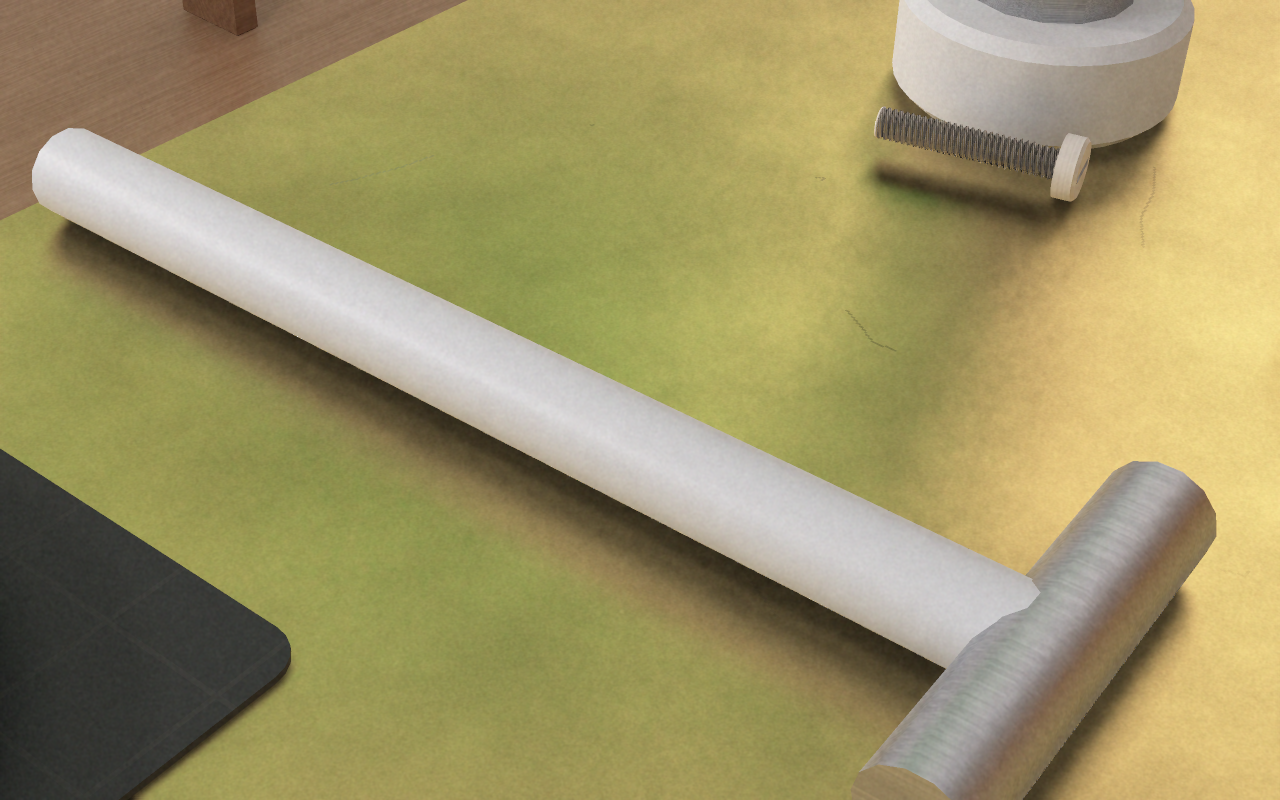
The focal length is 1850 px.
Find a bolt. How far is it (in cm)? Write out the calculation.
Position in the image: (992, 149)
Edges: (875, 122), (1085, 171)
Size in the image = sqrt((1085 - 875)^2 + (171 - 122)^2) = 216 px
Real size: about 6.4 cm
Distance = focal length * real size / size in the image = 1850 * 6.4 / 216 = 54.8 cm
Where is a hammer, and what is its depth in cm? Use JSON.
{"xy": [708, 482], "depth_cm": 40.5}
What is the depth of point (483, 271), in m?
0.507
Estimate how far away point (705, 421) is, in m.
0.458
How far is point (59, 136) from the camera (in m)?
0.510
